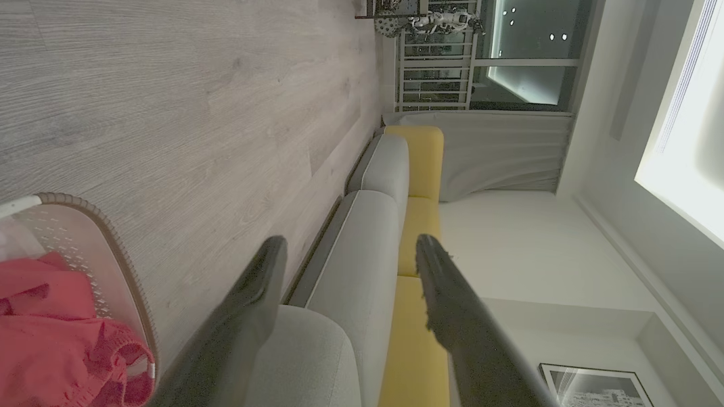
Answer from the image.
Q: The spot at (261, 46) to the spot at (389, 75), how far in meters?
A: 2.94 metres
Q: How far back from the lens is the basket at (111, 242) in meters?
A: 0.34 metres
Q: Is the clothing at (16, 338) less than 0.1 metres out from the lens? Write 1 for yes and 0 for no.
A: 0
